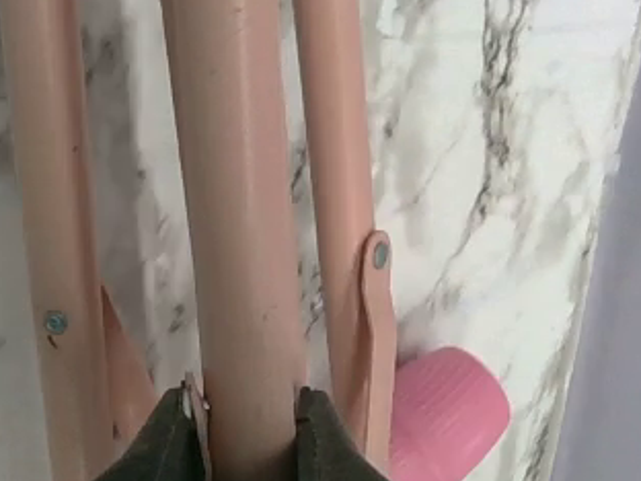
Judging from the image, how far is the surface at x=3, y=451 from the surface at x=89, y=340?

Estimated: 7.0 centimetres.

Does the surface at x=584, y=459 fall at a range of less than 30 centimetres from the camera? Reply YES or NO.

NO

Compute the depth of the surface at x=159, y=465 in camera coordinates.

About 10.0 centimetres from the camera.

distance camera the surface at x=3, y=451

The depth is 20.4 centimetres.

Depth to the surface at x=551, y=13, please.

28.5 centimetres from the camera.

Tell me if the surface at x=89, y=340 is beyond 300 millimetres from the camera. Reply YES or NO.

NO

